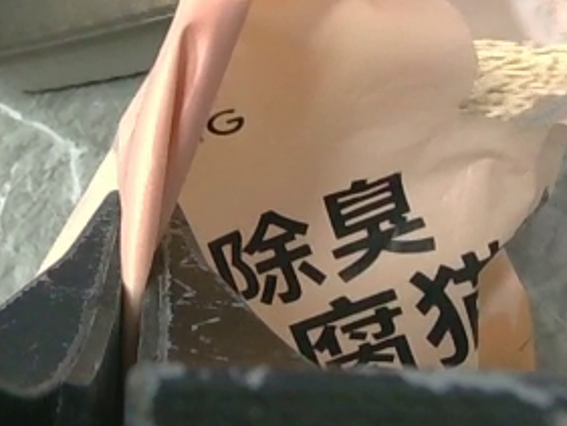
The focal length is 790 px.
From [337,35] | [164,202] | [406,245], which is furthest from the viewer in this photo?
[406,245]

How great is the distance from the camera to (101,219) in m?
0.125

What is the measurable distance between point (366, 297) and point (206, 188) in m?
0.046

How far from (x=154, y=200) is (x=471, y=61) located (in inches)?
3.09

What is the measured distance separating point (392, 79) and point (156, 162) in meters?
0.067

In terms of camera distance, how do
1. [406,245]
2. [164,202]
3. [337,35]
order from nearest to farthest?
[164,202], [337,35], [406,245]

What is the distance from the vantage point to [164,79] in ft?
0.347

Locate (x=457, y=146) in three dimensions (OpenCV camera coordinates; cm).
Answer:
(3.7, -1.5, 17.4)

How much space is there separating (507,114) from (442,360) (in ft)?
0.189

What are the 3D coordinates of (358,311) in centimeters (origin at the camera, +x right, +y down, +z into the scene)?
(1.6, 2.1, 18.0)

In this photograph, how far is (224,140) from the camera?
153 millimetres

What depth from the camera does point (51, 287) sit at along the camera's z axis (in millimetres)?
96

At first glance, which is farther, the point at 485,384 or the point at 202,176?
the point at 202,176

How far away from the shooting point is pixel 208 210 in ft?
0.519

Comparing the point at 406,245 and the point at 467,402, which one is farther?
the point at 406,245

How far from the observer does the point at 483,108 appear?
0.562ft

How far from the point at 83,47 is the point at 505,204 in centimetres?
34.5

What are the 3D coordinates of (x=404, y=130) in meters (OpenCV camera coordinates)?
(0.025, -0.017, 0.167)

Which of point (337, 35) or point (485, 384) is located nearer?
point (485, 384)

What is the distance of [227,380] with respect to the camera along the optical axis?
1.37 inches

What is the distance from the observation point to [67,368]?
0.237ft

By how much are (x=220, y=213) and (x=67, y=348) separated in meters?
0.083

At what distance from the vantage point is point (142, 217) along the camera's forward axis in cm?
10.9
